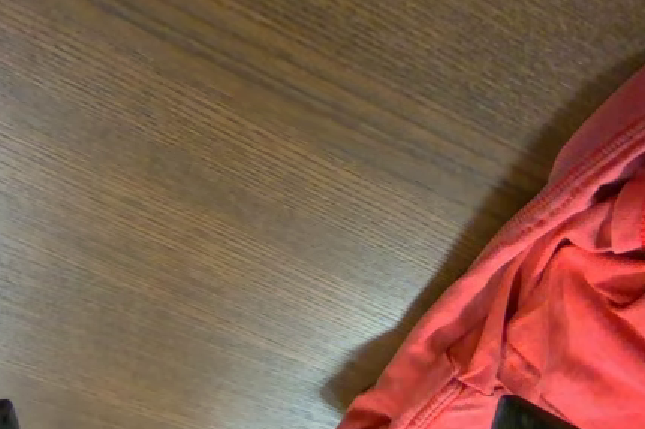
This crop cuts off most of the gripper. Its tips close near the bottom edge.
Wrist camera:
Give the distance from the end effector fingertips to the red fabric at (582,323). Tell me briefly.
Around 6.8 inches to the red fabric at (582,323).
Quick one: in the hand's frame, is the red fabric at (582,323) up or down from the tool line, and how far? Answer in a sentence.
Go 1.7 inches down.
